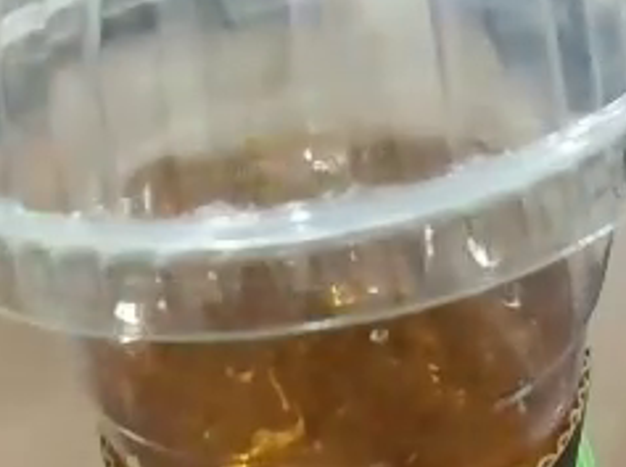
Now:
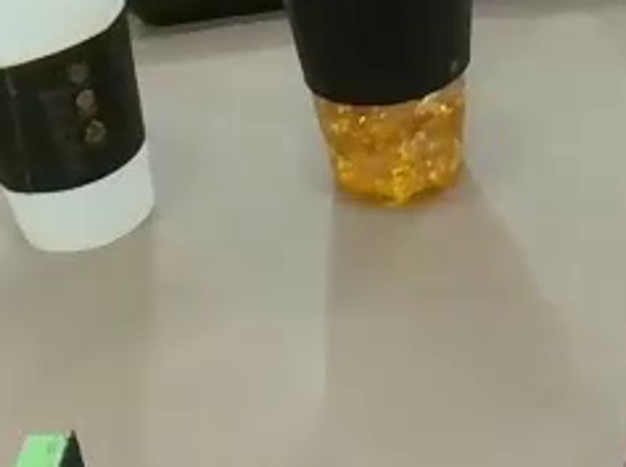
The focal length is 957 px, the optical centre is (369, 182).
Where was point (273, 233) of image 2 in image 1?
out of view
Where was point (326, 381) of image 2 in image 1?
out of view
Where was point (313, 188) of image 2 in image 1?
out of view
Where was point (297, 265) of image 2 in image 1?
out of view
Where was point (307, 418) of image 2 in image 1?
out of view
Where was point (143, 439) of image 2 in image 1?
out of view
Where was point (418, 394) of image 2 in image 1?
out of view
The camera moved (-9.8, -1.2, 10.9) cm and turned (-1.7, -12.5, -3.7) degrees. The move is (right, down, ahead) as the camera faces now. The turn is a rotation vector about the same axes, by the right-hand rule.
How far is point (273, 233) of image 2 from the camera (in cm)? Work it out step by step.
Match in image 1: out of view, so can't triangulate
Estimated depth ≈ 37.8 cm
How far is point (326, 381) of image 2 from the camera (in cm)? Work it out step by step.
Match in image 1: out of view, so can't triangulate
Estimated depth ≈ 30.8 cm
